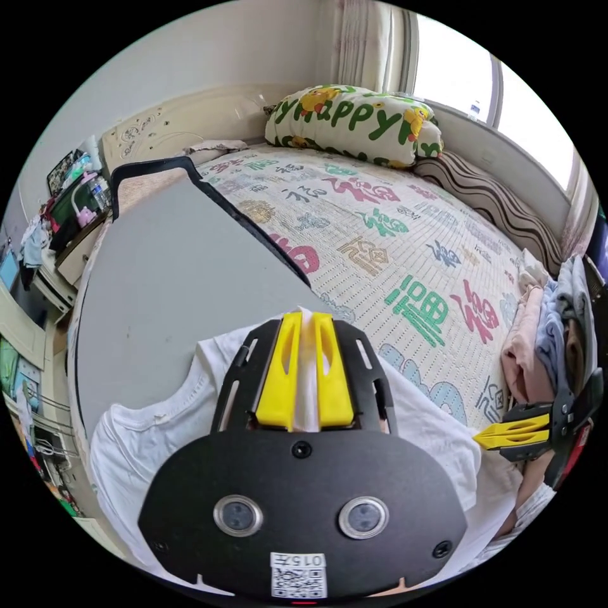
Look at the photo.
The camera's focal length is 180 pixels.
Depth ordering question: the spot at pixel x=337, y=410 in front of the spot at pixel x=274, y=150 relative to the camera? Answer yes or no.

yes

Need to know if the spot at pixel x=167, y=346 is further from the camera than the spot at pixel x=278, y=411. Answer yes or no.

yes

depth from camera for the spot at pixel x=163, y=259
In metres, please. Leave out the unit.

0.308

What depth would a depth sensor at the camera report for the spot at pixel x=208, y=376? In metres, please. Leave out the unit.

0.191

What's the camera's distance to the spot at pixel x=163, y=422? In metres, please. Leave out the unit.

0.152

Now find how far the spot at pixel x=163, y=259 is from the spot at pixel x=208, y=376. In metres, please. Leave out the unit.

0.297

